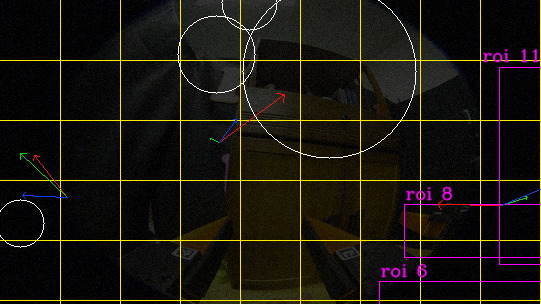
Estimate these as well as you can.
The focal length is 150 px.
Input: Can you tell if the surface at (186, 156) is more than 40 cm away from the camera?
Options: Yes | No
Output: Yes
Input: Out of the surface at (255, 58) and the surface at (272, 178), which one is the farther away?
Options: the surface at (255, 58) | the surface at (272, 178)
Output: the surface at (255, 58)
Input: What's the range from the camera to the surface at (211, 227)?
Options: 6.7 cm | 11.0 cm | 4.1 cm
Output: 11.0 cm
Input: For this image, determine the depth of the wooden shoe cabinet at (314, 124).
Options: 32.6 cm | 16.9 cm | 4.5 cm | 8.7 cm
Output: 32.6 cm
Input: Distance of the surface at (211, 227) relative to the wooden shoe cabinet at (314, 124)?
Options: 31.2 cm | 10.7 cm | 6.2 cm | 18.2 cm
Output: 31.2 cm
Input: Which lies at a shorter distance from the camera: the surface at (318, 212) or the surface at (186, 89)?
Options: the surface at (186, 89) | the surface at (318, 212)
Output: the surface at (318, 212)
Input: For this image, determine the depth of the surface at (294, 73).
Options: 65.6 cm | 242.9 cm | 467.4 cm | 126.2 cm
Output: 65.6 cm
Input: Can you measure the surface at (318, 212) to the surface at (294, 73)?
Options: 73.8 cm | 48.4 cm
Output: 73.8 cm
